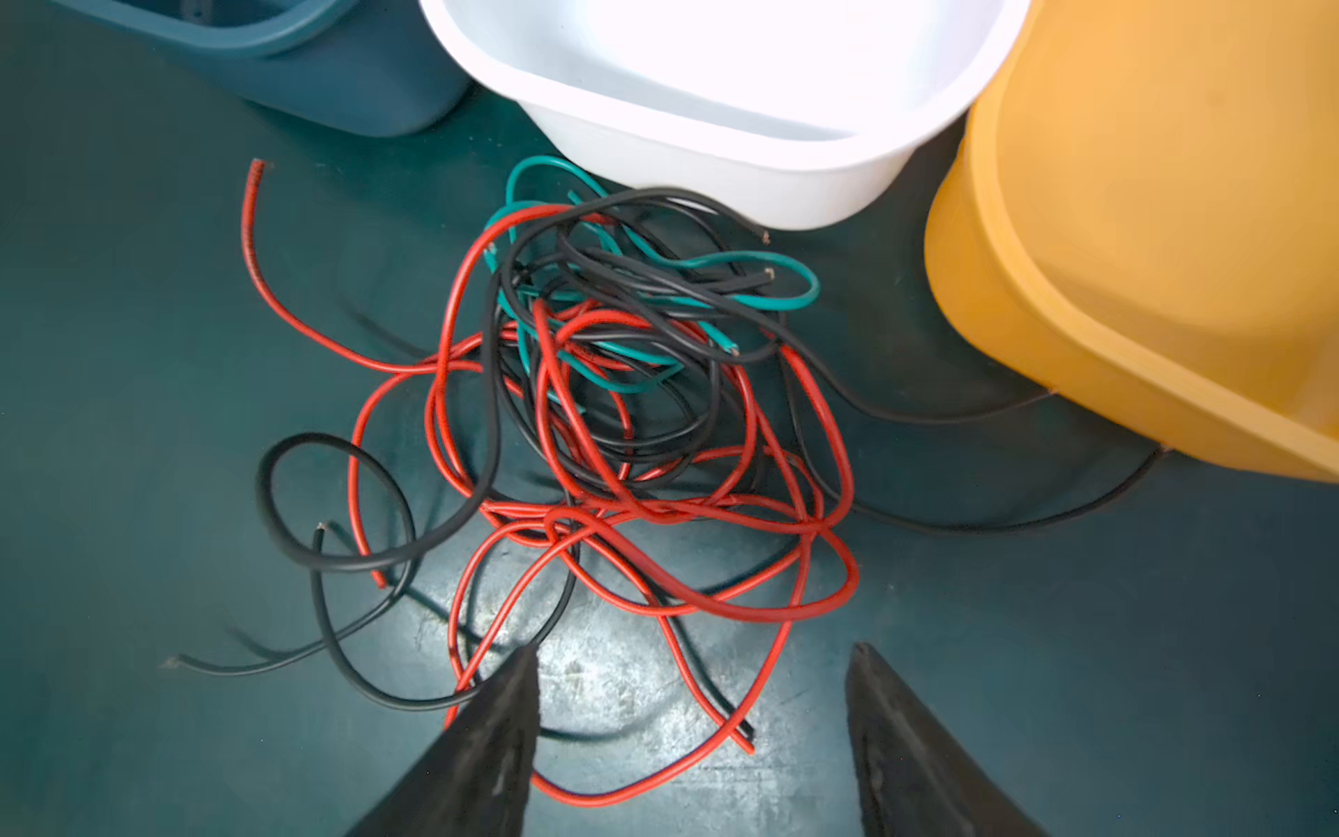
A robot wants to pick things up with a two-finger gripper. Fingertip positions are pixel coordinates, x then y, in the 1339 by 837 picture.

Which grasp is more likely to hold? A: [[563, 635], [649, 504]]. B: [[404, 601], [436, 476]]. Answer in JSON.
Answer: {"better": "B", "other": "misses"}

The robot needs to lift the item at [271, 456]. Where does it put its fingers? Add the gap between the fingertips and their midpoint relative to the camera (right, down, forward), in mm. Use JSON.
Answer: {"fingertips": [[350, 617], [398, 448]], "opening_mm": 53, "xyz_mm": [-105, 39, 155]}

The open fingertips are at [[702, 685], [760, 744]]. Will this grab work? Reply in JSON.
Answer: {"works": true}

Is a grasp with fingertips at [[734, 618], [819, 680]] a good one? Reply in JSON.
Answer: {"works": false, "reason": "slips"}

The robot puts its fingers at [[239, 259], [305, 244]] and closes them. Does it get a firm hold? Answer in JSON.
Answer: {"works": true}

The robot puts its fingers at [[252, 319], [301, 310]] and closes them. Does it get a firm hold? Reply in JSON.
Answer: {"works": false, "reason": "slips"}

